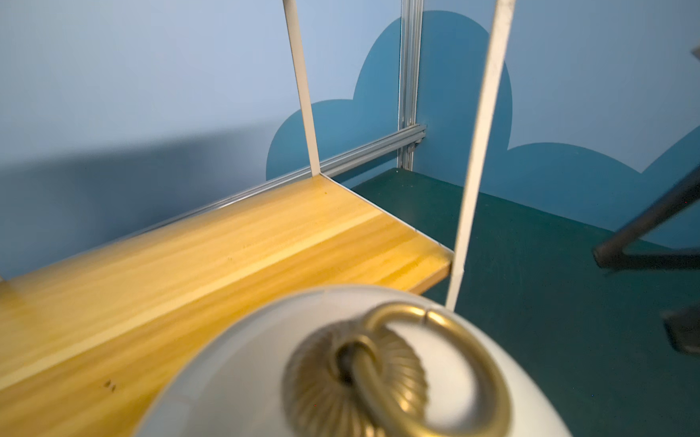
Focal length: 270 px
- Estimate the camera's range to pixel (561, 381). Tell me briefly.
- 255 mm.
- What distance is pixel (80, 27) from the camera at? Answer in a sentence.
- I'd estimate 303 mm.
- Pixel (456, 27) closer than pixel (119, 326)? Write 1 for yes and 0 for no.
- 0
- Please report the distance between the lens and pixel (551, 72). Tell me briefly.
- Close to 478 mm.
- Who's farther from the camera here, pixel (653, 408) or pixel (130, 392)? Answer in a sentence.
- Pixel (653, 408) is the more distant one.
